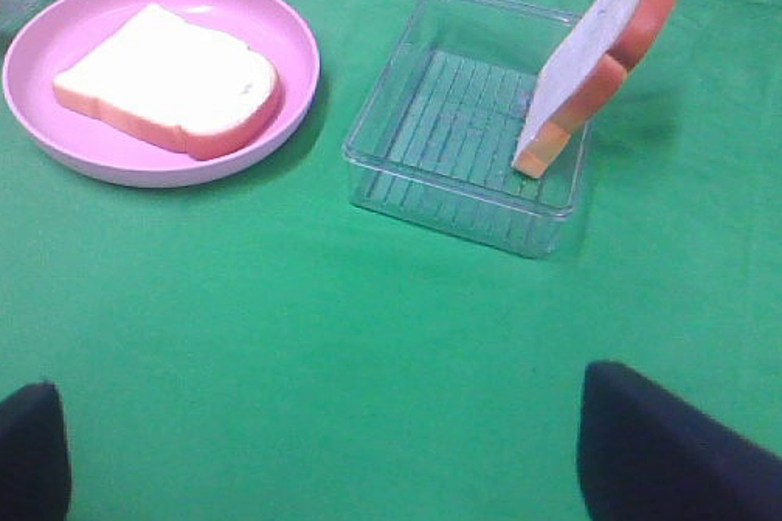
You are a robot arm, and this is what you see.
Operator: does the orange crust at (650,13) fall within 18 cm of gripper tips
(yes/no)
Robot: no
